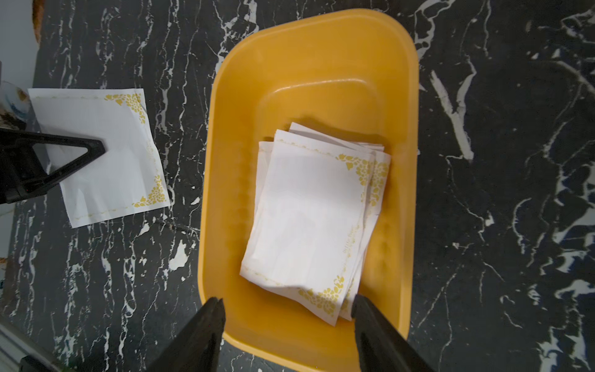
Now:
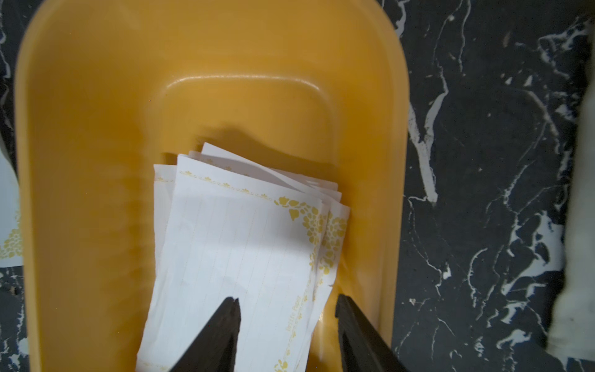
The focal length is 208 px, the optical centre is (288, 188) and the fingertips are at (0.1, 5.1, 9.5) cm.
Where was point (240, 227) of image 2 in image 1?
[312, 176]
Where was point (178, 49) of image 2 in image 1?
[279, 72]
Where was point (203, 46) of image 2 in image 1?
[293, 68]
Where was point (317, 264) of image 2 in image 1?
[367, 200]
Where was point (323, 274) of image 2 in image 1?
[371, 206]
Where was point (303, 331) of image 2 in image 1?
[356, 252]
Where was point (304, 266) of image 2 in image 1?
[357, 203]
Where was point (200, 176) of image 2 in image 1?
[288, 142]
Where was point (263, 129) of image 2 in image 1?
[328, 115]
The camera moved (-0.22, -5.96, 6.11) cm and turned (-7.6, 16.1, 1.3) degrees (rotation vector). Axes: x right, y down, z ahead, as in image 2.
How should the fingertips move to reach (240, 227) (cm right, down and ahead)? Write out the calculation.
Match in image 1: (312, 176)
Lens distortion: small
Without the rotation = (312, 176) rotated by (7.6, -16.1, -1.3) degrees = (252, 148)
Disparity in y = 148 - 227 = -79 px
Pixels from centre = 148 - 188 = -40 px
Depth = (focal length * move down - pixels from centre * move ahead) / disparity = (208 * (-5.96) - (-40) * 6.11) / (-79) = (-1239.68 - (-244.4)) / (-79) = -995.28 / (-79) = 12.6 cm
Right of the camera: about -2.9 cm
Down from the camera: about 2.2 cm
Offset = (right, down, depth) - fingertips = (-2.9, 2.2, 12.6) - (0.1, 5.1, 9.5) = (-3.0, -2.9, 3.1) cm
Would the fingertips close on that exact spot? no
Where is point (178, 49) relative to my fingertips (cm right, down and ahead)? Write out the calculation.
Match in image 1: (279, 72)
Lens distortion: small
Without the rotation = (279, 72) rotated by (7.6, -16.1, -1.3) degrees = (211, 25)
Disparity in x = 211 - 178 = 33 px
Pixels from centre = 211 - 288 = -77 px
Depth = (focal length * move right - pixels from centre * move ahead) / disparity = (208 * (-0.22) - (-77) * 6.11) / 33 = (-45.76 - (-470.47)) / 33 = 424.71 / 33 = 12.9 cm
Right of the camera: about -6.9 cm
Down from the camera: about -8.1 cm
Offset = (right, down, depth) - fingertips = (-6.9, -8.1, 12.9) - (0.1, 5.1, 9.5) = (-7.0, -13.2, 3.4) cm
Would the fingertips close on that exact spot? no
